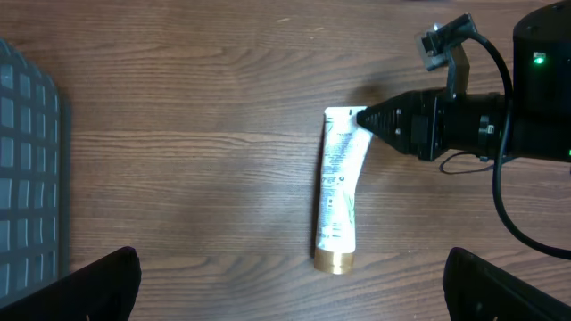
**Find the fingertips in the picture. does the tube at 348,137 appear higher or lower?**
In the picture, the tube at 348,137 appears higher than the fingertips.

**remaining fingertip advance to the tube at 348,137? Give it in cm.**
That'd be 26.7 cm.

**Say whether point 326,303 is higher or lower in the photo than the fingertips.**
In the photo, point 326,303 appears lower than the fingertips.

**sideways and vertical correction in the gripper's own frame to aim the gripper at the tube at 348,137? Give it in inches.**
You'd move 3.0 in to the right and 2.4 in down.

